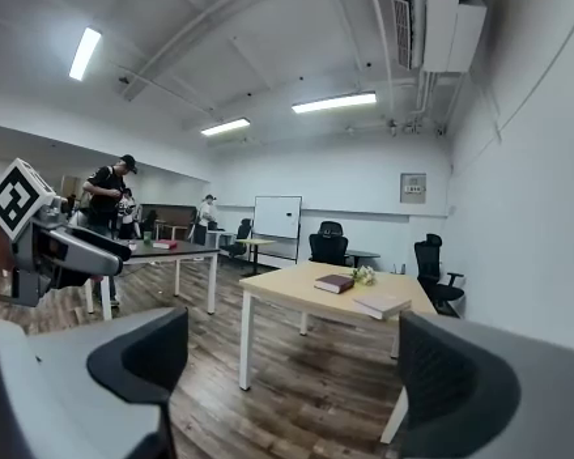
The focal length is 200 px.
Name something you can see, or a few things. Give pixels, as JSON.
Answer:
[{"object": "standing person", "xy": [111, 199]}]

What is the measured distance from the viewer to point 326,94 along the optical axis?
2850 mm

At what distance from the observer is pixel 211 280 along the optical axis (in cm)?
209.5

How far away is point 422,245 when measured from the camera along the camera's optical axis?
234.2cm

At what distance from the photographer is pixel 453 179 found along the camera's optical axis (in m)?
2.68

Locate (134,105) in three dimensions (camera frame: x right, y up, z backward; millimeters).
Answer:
(-3344, 2647, -3165)

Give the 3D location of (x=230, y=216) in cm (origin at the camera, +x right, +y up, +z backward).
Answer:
(-153.7, 35.0, -525.6)

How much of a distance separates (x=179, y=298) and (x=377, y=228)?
343.5cm

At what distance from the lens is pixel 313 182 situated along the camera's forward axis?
4.05 m

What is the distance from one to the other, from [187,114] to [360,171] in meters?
4.05

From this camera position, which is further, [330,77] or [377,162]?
[377,162]

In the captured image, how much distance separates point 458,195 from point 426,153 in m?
0.99

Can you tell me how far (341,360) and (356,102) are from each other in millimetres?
2938

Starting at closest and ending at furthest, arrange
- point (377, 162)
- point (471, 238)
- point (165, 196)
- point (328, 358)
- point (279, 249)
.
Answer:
1. point (328, 358)
2. point (471, 238)
3. point (377, 162)
4. point (279, 249)
5. point (165, 196)

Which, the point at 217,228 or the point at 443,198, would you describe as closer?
the point at 443,198

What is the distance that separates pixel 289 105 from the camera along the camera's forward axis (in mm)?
3181

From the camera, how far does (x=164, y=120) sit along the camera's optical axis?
3.86 metres

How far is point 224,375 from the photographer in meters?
1.19
